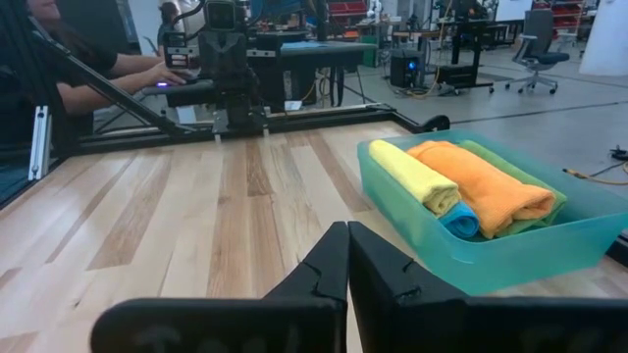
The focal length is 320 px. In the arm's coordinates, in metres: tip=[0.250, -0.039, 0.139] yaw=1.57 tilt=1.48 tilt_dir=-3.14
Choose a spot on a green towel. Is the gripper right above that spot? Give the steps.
Green towel: at (515, 170)
Where the gripper would land: below the picture
Error right in the picture ≈ 0.236 m
Error up in the picture ≈ 0.268 m
Picture right, in the arm's axes = (cos(yaw), sin(yaw)) = (cos(1.57), sin(1.57)) = (0.001, 1.000)
Picture up, in the arm's axes = (-sin(yaw), cos(yaw)) = (-1.000, 0.001)
Move = error right × picture right + error up × picture up = 0.236 × (0.001, 1.000) + 0.268 × (-1.000, 0.001) = (-0.268, 0.236) m
Target = tip + move = (0.250, -0.039) + (-0.268, 0.236) = (-0.018, 0.197) m
Length of the move = √((-0.268)² + 0.236²) = 0.357 m
Lined up (within 0.02 m)? 0.357 ≥ 0.02, so no
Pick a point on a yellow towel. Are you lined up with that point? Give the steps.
Yellow towel: at (417, 176)
Where the gripper would land: below the picture
Error right in the picture ≈ 0.103 m
Error up in the picture ≈ 0.234 m
Picture right, in the arm's axes = (cos(yaw), sin(yaw)) = (cos(1.57), sin(1.57)) = (0.001, 1.000)
Picture up, in the arm's axes = (-sin(yaw), cos(yaw)) = (-1.000, 0.001)
Move = error right × picture right + error up × picture up = 0.103 × (0.001, 1.000) + 0.234 × (-1.000, 0.001) = (-0.234, 0.103) m
Target = tip + move = (0.250, -0.039) + (-0.234, 0.103) = (0.016, 0.064) m
Length of the move = √((-0.234)² + 0.103²) = 0.256 m
Lined up (within 0.02 m)? 0.256 ≥ 0.02, so no
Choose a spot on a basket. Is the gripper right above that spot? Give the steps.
Basket: at (510, 257)
Where the gripper would land: below the picture
Error right in the picture ≈ 0.159 m
Error up in the picture ≈ 0.129 m
Picture right, in the arm's axes = (cos(yaw), sin(yaw)) = (cos(1.57), sin(1.57)) = (0.001, 1.000)
Picture up, in the arm's axes = (-sin(yaw), cos(yaw)) = (-1.000, 0.001)
Move = error right × picture right + error up × picture up = 0.159 × (0.001, 1.000) + 0.129 × (-1.000, 0.001) = (-0.129, 0.159) m
Target = tip + move = (0.250, -0.039) + (-0.129, 0.159) = (0.121, 0.120) m
Length of the move = √((-0.129)² + 0.159²) = 0.205 m
Lined up (within 0.02 m)? 0.205 ≥ 0.02, so no
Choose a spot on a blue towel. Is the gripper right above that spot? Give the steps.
Blue towel: at (460, 223)
Where the gripper would land: below the picture
Error right in the picture ≈ 0.144 m
Error up in the picture ≈ 0.197 m
Picture right, in the arm's axes = (cos(yaw), sin(yaw)) = (cos(1.57), sin(1.57)) = (0.001, 1.000)
Picture up, in the arm's axes = (-sin(yaw), cos(yaw)) = (-1.000, 0.001)
Move = error right × picture right + error up × picture up = 0.144 × (0.001, 1.000) + 0.197 × (-1.000, 0.001) = (-0.197, 0.144) m
Target = tip + move = (0.250, -0.039) + (-0.197, 0.144) = (0.053, 0.105) m
Length of the move = √((-0.197)² + 0.144²) = 0.244 m
Lined up (within 0.02 m)? 0.244 ≥ 0.02, so no
